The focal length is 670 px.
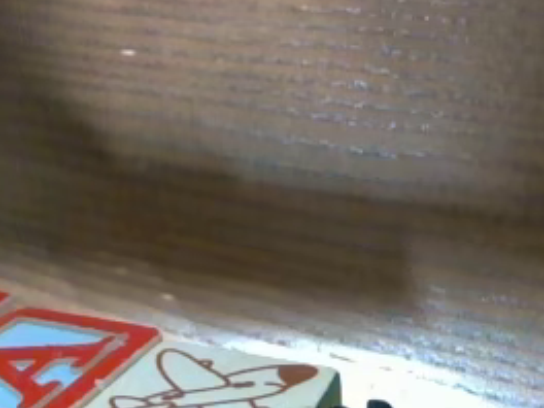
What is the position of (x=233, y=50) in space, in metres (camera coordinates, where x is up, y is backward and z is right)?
(0.034, -0.152, -0.008)

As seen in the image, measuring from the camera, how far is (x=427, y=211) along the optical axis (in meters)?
0.138

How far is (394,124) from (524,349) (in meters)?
0.054

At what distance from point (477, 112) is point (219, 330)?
7.6cm

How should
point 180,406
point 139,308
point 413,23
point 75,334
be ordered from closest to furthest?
point 180,406 → point 75,334 → point 413,23 → point 139,308

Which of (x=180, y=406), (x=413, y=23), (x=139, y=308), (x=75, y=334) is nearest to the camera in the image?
(x=180, y=406)

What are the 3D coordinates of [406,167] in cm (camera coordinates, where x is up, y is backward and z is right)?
(0.8, -13.9, 2.9)

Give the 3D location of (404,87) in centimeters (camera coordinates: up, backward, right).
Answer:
(2.4, -13.9, 2.8)

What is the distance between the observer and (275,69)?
149 mm

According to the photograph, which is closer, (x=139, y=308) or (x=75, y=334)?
(x=75, y=334)

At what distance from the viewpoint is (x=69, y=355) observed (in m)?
0.109

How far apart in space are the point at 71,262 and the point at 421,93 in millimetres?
94

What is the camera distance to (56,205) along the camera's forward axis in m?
0.171

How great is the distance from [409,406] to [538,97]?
2.76 inches

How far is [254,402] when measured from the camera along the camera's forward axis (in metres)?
0.094

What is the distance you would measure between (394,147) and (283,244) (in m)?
0.033

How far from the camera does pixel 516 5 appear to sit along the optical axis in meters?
0.130

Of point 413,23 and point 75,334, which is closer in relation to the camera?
point 75,334

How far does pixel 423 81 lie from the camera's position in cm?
13.7

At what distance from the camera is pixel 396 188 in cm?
14.0

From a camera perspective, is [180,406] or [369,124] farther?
[369,124]

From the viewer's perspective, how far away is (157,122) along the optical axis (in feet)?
0.525

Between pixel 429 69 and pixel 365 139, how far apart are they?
0.020 m
